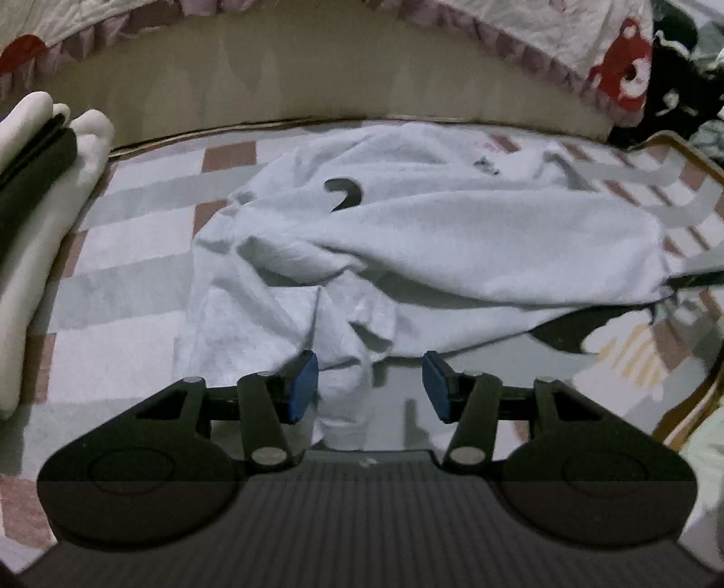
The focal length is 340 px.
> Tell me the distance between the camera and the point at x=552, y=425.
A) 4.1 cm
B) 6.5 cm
B
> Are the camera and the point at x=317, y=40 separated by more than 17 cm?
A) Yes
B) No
A
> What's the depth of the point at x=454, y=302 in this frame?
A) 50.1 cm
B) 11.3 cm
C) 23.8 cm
C
